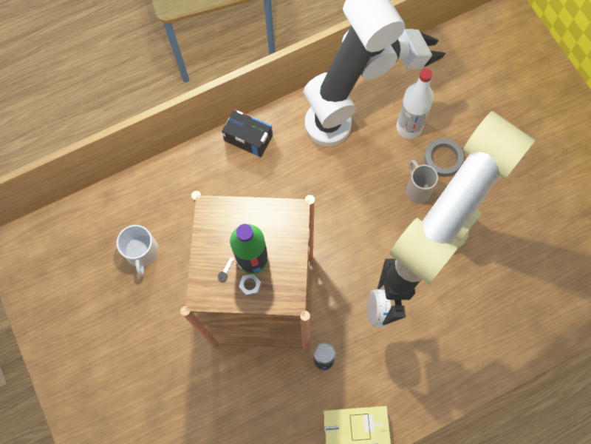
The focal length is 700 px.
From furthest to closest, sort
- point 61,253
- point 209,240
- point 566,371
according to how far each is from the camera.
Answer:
point 566,371
point 61,253
point 209,240

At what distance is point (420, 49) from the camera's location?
1.823 meters

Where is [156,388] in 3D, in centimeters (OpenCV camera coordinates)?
(-35.9, 43.0, 179.7)

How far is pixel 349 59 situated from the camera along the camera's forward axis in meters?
1.668

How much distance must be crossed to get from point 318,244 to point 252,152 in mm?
329

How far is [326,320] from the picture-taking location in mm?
1844

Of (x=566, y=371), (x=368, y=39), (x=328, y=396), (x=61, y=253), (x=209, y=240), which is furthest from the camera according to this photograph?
(x=566, y=371)

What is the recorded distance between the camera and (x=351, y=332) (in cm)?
183.2

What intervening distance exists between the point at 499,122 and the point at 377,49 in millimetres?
427

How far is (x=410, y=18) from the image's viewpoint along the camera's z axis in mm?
2130

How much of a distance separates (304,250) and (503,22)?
1136mm

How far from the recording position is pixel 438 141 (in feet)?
6.461

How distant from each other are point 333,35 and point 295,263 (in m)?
0.863

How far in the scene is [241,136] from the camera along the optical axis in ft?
6.353

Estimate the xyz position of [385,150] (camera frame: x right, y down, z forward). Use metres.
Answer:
(0.258, -0.204, 1.990)

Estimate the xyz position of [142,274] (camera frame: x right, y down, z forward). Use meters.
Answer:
(-0.404, 0.137, 1.839)

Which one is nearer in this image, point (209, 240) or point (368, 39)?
point (209, 240)

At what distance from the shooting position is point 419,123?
1.911 meters

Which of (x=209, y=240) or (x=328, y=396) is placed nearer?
(x=209, y=240)

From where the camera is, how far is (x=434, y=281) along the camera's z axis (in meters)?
1.870

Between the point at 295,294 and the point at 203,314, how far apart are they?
0.254m

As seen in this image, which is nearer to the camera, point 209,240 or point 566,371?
point 209,240

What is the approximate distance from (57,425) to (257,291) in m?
0.766
